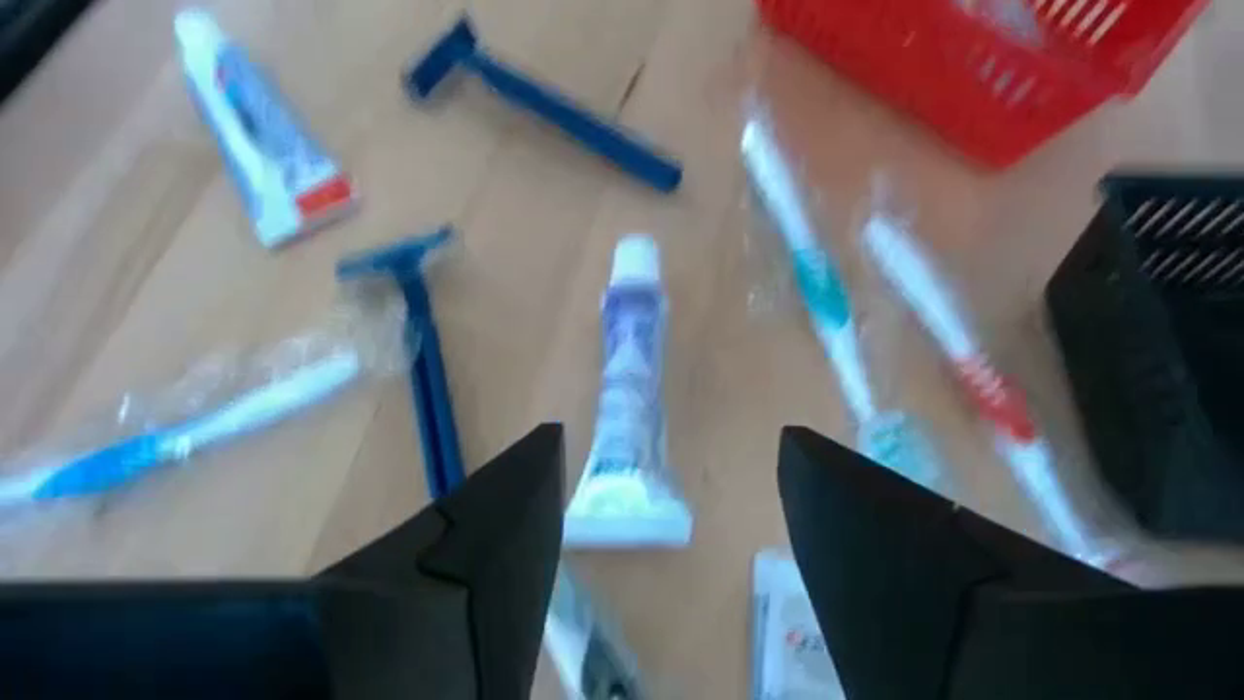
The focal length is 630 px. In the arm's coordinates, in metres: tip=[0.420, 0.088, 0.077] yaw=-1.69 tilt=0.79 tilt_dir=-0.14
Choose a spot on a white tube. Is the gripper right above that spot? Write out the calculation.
White tube: pixel (628, 512)
Going straight down, the gripper lands at: (650, 520)
Gap right in the image ≈ -0.005 m
Gap up in the image ≈ 0.001 m
Image right, in the arm's axes = (cos(yaw), sin(yaw)) = (cos(-1.69), sin(-1.69)) = (-0.119, -0.993)
Image up, in the arm's axes = (-sin(yaw), cos(yaw)) = (0.993, -0.119)
Move = gap right · image right + gap up · image up = -0.005 · (-0.119, -0.993) + 0.001 · (0.993, -0.119) = (0.002, 0.005) m
Target = tip + move = (0.420, 0.088) + (0.002, 0.005) = (0.422, 0.093) m
Distance to move = √(0.002² + 0.005²) = 0.005 m
Lined up (within 0.02 m)? 0.005 < 0.02, so yes
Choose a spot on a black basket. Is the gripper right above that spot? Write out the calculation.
Black basket: pixel (1147, 284)
Going straight down, the gripper lands at: (650, 520)
Gap right in the image ≈ 0.135 m
Gap up in the image ≈ 0.058 m
Image right, in the arm's axes = (cos(yaw), sin(yaw)) = (cos(-1.69), sin(-1.69)) = (-0.119, -0.993)
Image up, in the arm's axes = (-sin(yaw), cos(yaw)) = (0.993, -0.119)
Move = gap right · image right + gap up · image up = 0.135 · (-0.119, -0.993) + 0.058 · (0.993, -0.119) = (0.042, -0.141) m
Target = tip + move = (0.420, 0.088) + (0.042, -0.141) = (0.462, -0.053) m
Distance to move = √(0.042² + (-0.141)²) = 0.147 m
Lined up (within 0.02 m)? 0.147 ≥ 0.02, so no
